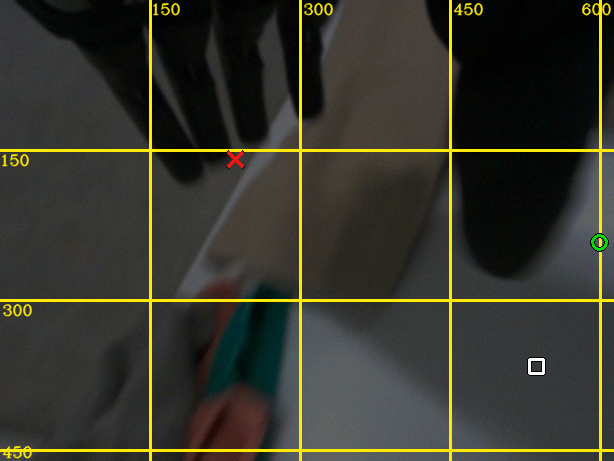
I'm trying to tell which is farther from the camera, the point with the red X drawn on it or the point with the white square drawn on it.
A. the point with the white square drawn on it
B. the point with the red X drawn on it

B

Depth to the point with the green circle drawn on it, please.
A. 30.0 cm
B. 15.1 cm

B

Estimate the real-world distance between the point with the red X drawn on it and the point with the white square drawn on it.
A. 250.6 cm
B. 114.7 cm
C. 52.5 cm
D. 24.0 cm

C

